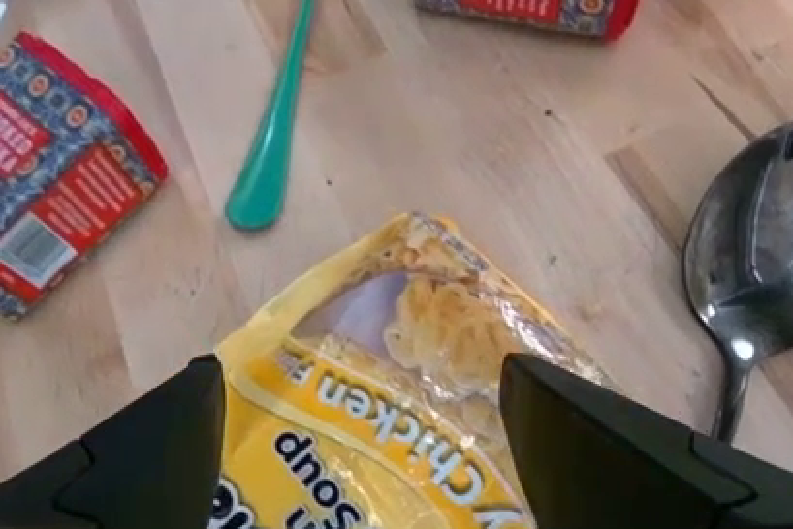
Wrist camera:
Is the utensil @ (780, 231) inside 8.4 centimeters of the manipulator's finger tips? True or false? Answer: False
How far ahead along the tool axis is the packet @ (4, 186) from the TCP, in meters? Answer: 0.101
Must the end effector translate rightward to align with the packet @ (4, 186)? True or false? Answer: False
